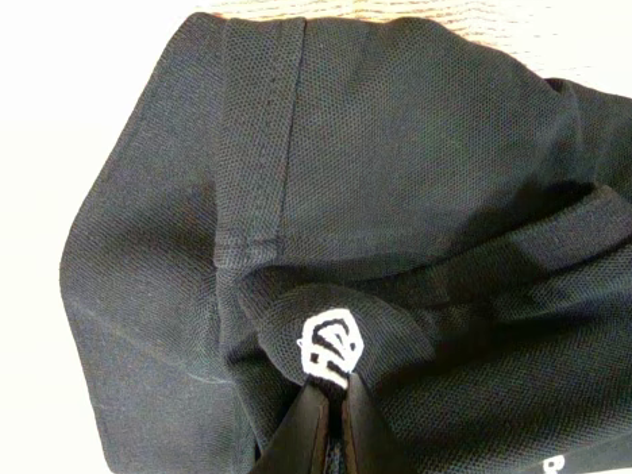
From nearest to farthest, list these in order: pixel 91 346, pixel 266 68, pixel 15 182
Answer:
pixel 266 68 < pixel 15 182 < pixel 91 346

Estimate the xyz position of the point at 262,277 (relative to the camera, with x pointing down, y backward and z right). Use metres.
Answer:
(0.012, -0.135, -0.016)

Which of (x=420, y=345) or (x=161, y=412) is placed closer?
(x=420, y=345)

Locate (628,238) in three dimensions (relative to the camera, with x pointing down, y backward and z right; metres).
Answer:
(0.000, -0.142, 0.106)

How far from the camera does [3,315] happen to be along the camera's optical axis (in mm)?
162

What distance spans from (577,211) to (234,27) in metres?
0.123

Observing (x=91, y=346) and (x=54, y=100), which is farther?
(x=91, y=346)

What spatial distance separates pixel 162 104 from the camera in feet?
0.439

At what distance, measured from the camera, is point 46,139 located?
0.139 meters

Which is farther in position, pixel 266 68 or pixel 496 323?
pixel 496 323

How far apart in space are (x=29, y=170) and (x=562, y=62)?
17.9 cm

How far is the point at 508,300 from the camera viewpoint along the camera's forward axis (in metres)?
0.146

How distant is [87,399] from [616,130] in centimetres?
22.7

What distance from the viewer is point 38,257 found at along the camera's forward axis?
0.154m

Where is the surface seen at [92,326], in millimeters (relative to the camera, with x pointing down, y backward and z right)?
(32, -163, -81)

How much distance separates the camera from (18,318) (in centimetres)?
16.3

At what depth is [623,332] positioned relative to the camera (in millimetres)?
142

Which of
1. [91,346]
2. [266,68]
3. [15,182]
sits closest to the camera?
[266,68]

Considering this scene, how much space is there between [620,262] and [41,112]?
7.49 inches

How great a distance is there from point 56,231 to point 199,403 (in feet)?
0.277

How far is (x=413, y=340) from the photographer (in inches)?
5.43

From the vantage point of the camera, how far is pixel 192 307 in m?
0.148

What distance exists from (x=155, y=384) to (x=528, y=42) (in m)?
0.185
